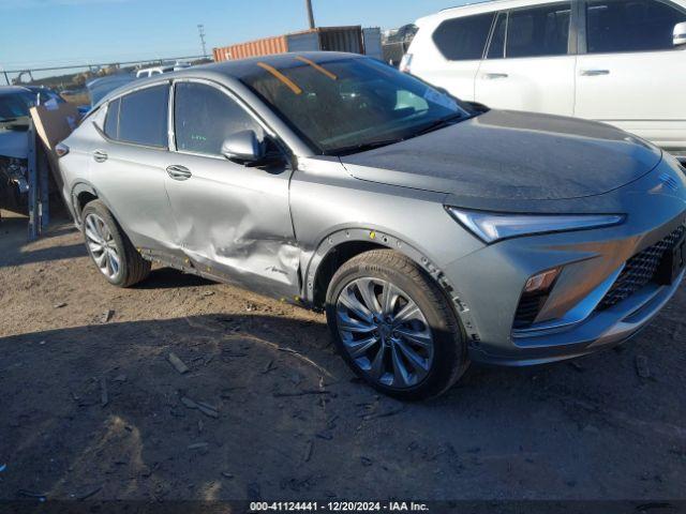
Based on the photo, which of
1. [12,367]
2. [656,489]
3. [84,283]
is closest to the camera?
[656,489]

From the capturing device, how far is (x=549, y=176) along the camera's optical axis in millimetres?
2688

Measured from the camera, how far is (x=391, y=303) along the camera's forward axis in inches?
114

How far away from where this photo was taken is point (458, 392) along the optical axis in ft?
10.2

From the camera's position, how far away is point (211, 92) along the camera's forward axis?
372 cm

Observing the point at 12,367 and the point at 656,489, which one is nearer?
the point at 656,489

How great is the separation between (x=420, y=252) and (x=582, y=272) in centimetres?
70

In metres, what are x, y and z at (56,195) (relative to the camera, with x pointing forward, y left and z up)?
(8.05, 4.01, 0.86)

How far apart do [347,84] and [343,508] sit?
2.62 meters

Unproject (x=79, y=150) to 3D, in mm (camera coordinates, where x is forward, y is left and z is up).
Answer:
(4863, 2222, 901)

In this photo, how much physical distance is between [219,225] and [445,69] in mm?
3936

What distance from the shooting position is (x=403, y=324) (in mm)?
2875

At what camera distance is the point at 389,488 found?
2512 mm

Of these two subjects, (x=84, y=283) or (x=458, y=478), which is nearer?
(x=458, y=478)

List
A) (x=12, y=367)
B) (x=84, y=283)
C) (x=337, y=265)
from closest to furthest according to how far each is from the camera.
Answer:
(x=337, y=265)
(x=12, y=367)
(x=84, y=283)

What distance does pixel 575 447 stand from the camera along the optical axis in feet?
8.63

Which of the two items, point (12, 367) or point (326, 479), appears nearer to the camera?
point (326, 479)

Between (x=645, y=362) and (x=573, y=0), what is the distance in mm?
3975

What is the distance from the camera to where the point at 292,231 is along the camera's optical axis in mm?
3209

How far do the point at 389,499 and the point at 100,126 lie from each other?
383 cm

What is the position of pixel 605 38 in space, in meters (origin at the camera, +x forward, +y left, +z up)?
(5.51, -2.51, 2.10)

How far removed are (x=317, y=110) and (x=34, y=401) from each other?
2.45m

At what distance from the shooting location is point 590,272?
8.02 ft
